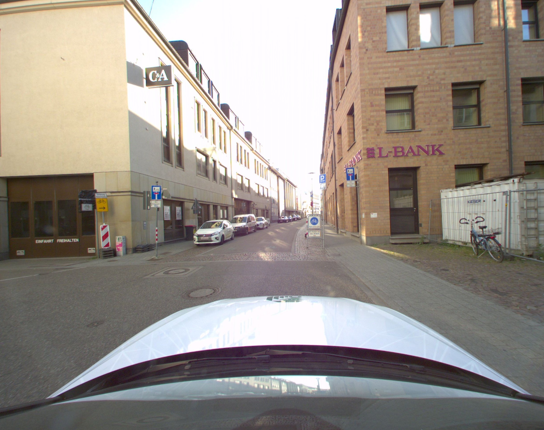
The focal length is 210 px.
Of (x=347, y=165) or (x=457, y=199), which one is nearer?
(x=457, y=199)

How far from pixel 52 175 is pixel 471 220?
1808cm

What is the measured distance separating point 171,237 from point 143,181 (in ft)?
13.3

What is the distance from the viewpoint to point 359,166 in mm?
10544

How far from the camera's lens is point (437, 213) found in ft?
31.3

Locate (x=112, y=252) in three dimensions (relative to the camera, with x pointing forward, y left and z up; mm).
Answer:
(10367, 7400, -1745)

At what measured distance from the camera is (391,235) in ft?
32.8

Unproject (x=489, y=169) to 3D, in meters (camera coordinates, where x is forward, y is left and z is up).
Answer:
(9.35, -9.96, 2.05)

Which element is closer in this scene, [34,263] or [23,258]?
[34,263]

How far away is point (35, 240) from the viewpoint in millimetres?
11585

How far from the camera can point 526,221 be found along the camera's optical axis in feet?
20.5

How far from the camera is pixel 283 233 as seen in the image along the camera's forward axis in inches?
701

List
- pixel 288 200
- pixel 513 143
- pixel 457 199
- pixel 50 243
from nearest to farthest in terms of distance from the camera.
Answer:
pixel 457 199 → pixel 513 143 → pixel 50 243 → pixel 288 200

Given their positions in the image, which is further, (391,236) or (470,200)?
(391,236)

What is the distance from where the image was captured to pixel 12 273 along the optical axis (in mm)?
7718

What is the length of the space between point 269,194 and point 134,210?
3399 centimetres

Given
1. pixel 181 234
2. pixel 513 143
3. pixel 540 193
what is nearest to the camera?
pixel 540 193

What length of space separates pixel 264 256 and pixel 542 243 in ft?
28.9

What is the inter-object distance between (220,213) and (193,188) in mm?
5588

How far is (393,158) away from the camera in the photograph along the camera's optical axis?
9785mm

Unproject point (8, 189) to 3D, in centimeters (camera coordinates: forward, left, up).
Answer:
(1161, 1347, 128)

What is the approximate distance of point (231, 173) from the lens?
2597 cm

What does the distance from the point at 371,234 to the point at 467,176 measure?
551 centimetres
